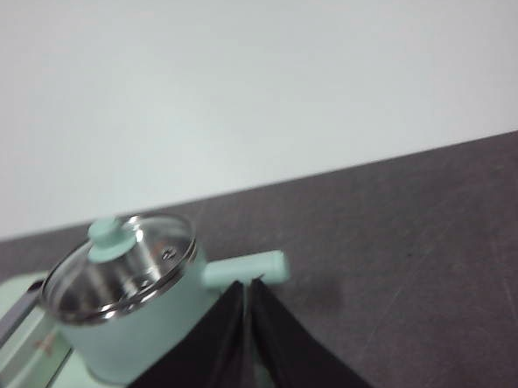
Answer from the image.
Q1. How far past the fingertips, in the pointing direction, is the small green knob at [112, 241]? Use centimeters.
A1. 23.4 centimeters from the fingertips.

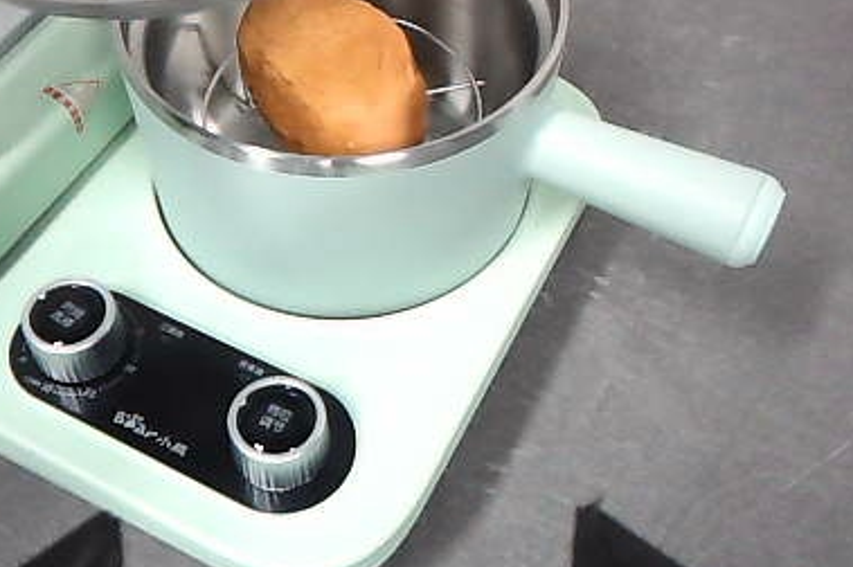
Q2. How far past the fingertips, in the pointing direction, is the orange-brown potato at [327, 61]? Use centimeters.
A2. 24.3 centimeters from the fingertips.

